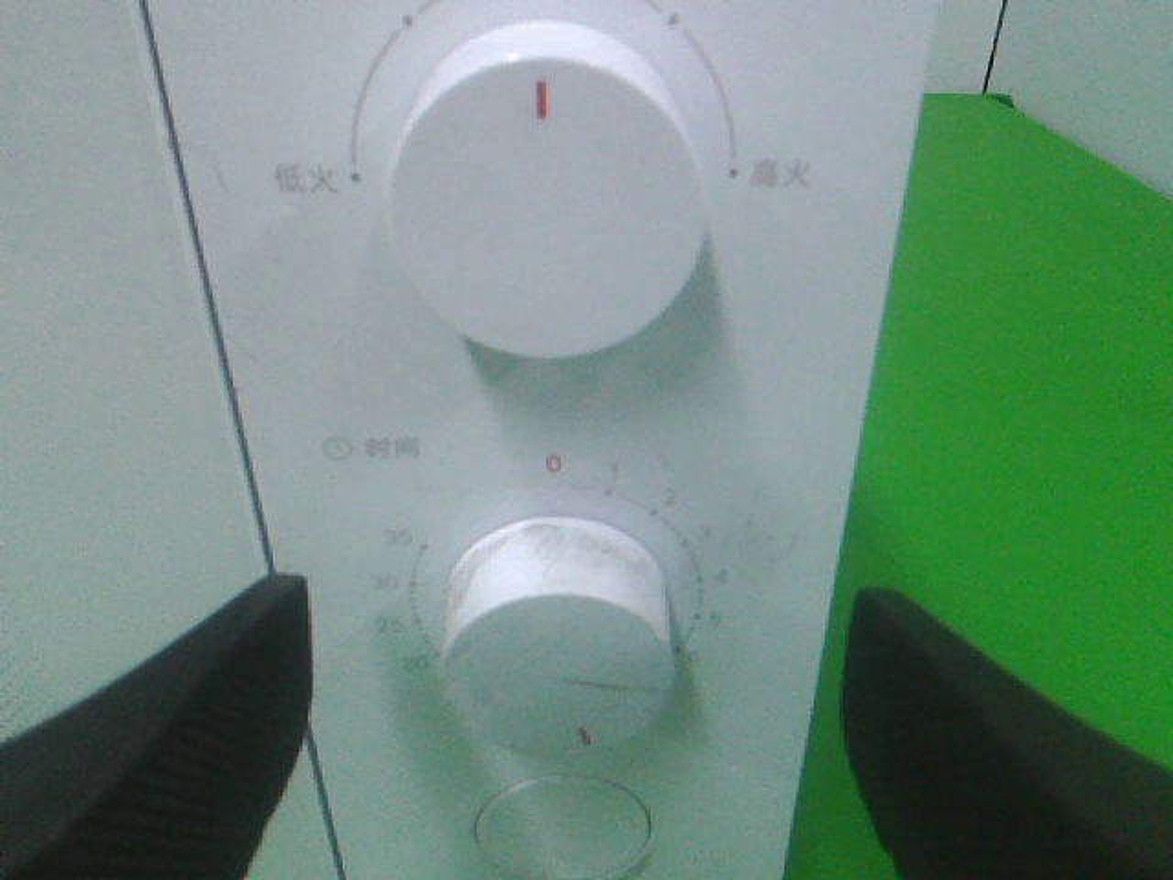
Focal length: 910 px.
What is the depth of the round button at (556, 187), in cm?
10.2
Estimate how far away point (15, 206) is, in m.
0.12
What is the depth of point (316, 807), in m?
0.18
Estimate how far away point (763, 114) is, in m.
0.12
